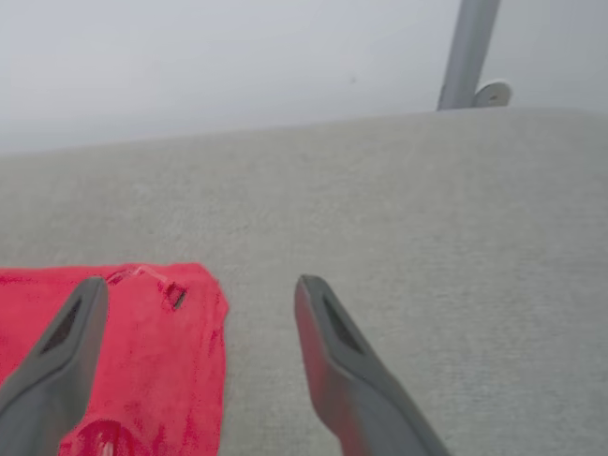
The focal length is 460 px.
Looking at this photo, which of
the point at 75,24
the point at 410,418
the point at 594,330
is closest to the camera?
the point at 410,418

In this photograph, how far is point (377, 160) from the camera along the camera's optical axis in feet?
1.264

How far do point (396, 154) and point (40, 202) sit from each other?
29.1 cm

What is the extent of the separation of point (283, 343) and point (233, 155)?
0.608ft

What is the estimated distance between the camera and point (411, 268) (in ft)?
0.996

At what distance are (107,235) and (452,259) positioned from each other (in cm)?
22.7

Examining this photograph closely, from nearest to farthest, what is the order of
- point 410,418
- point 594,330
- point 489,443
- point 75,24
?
point 410,418
point 489,443
point 594,330
point 75,24

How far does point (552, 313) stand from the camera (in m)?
0.287

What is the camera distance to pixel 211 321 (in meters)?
0.257

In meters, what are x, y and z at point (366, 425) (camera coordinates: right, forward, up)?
(0.009, 0.075, -0.030)

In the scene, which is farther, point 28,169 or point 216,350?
point 28,169

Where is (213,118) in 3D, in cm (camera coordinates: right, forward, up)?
(-11.6, 58.6, 14.2)

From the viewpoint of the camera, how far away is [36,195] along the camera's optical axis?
347 millimetres

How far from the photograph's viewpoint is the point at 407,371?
25.5 centimetres

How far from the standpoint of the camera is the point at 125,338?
24.2cm

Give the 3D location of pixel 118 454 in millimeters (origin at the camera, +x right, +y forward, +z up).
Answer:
(-82, 196, -102)

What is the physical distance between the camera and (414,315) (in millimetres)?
280

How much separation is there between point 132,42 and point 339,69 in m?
0.246

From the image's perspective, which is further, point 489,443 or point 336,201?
point 336,201

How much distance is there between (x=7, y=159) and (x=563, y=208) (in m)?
0.459

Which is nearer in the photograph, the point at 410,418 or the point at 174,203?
the point at 410,418

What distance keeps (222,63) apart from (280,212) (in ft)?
0.925

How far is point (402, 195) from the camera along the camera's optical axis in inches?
13.88
